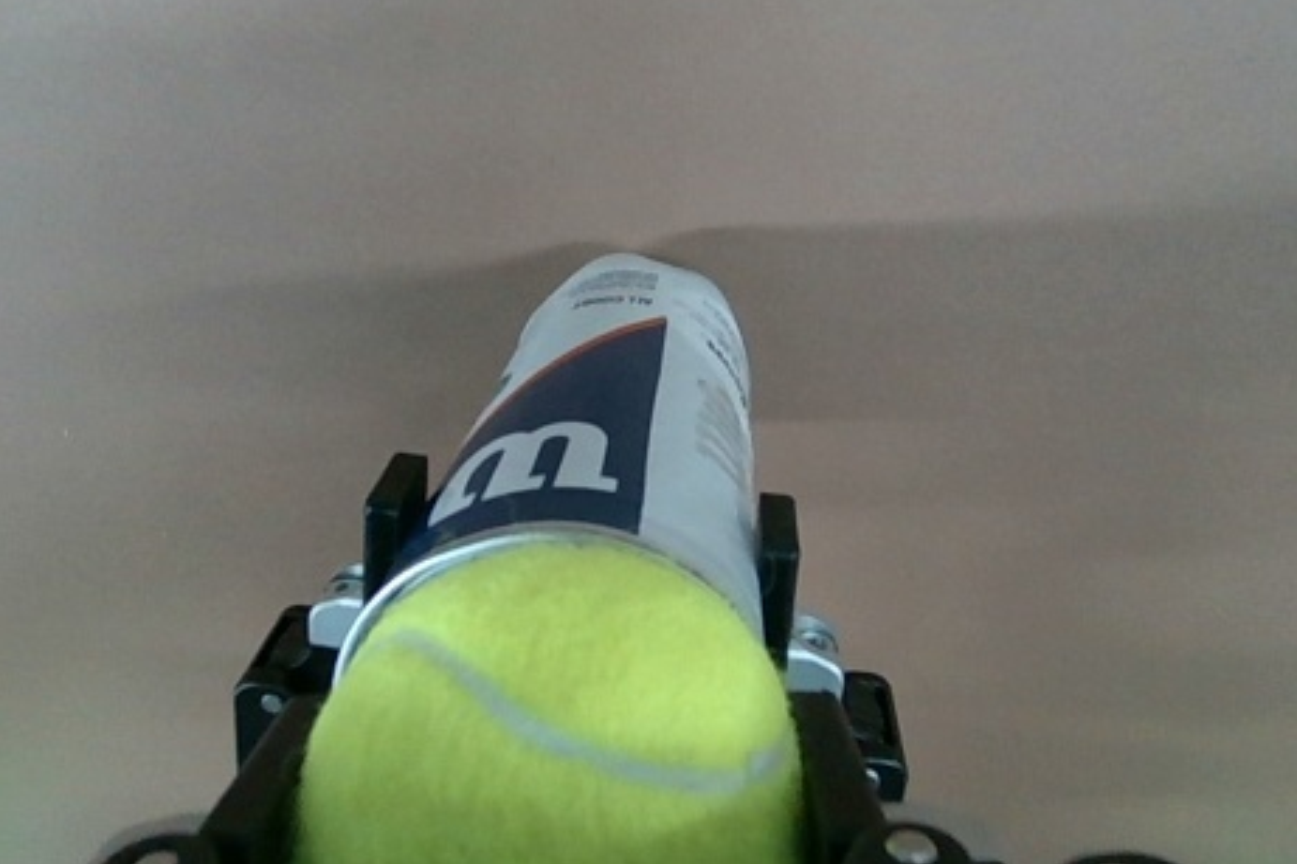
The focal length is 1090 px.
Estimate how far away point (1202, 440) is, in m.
0.385
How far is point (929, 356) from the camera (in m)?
0.388
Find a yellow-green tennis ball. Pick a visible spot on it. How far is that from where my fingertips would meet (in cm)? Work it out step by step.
Where the fingertips would meet: pixel (562, 735), depth ≈ 16.4 cm
Yellow-green tennis ball: pixel (550, 811), depth ≈ 11.1 cm
Ahead = object depth - fingertip depth = 11.1 - 16.4 = -5.3 cm
Right of the fingertips ≈ 0.2 cm
Down from the fingertips ≈ -1.1 cm
Distance = sqrt(ahead^2 + right^2 + down^2) = sqrt((-5.3)^2 + 0.2^2 + (-1.1)^2) = 5.4 cm
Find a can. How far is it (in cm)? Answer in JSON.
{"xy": [611, 434], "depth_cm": 17.8}
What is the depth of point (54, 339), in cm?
44.1
